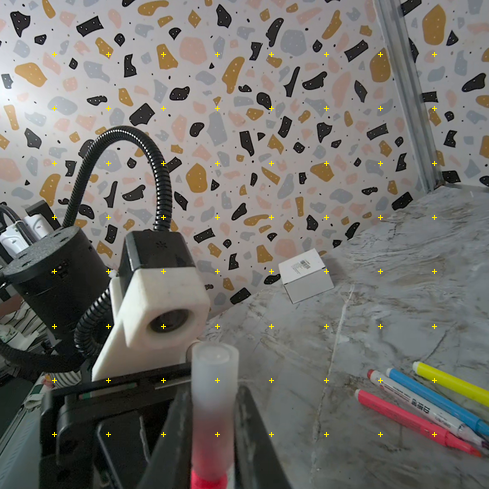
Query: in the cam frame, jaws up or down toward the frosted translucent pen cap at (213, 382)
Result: For the fingers to point right at the frosted translucent pen cap at (213, 382), the wrist-cam view says move up.
